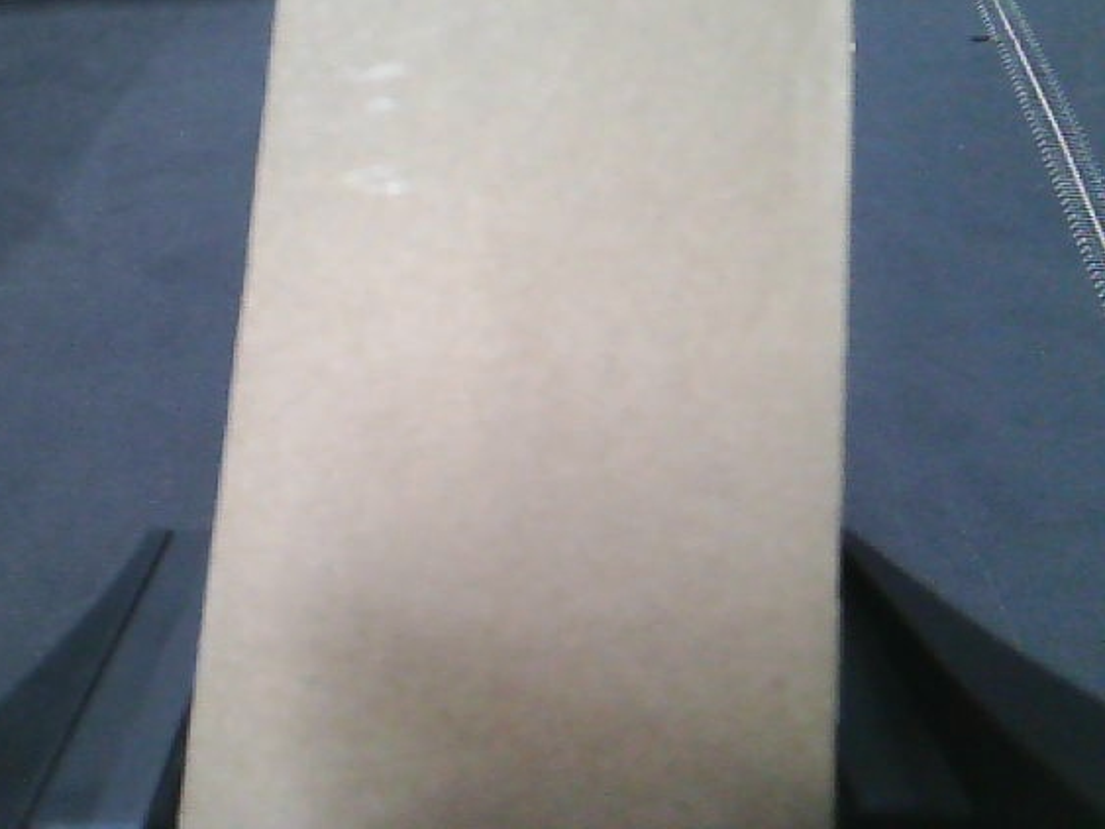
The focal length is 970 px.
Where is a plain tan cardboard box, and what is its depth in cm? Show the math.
Position in the image: (525, 588)
Opposite edges: (240, 350), (840, 365)
Span in the image = √((840 - 240)² + (365 - 350)²) = 600 px
Actual span ≈ 4.9 cm
Distance = focal length × actual span / span in the image = 970 × 4.9 / 600 = 7.9 cm
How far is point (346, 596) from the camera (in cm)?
7.8
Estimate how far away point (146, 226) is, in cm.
71.4
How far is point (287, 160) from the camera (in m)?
0.083
